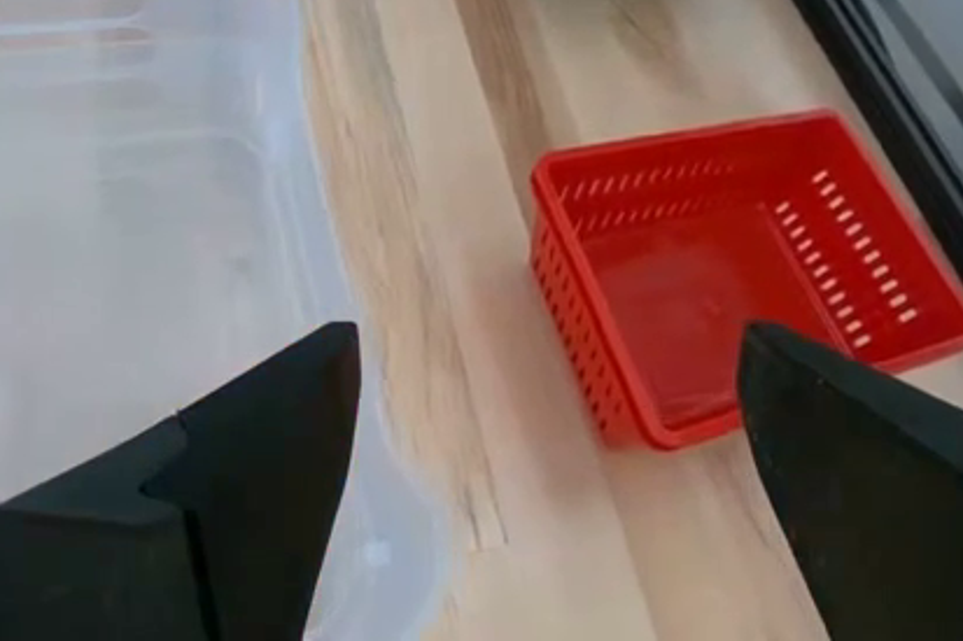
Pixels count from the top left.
- lateral move to align with the red perforated plastic basket at pixel 751,271 (m; count right as positive): 0.12
- forward distance from the fingertips along the tool axis to the red perforated plastic basket at pixel 751,271 (m): 0.23
